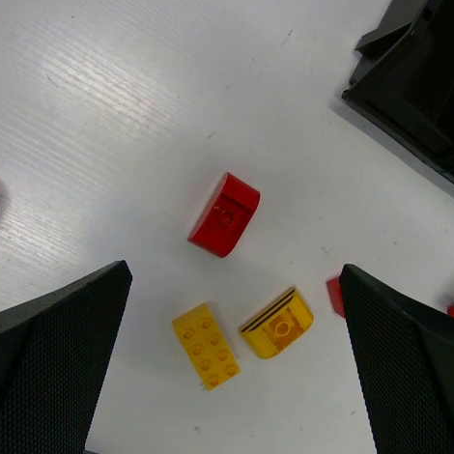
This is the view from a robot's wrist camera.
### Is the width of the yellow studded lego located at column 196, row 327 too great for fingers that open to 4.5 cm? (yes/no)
no

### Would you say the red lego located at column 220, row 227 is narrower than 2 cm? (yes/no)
no

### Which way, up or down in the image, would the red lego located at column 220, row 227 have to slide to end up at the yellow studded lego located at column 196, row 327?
down

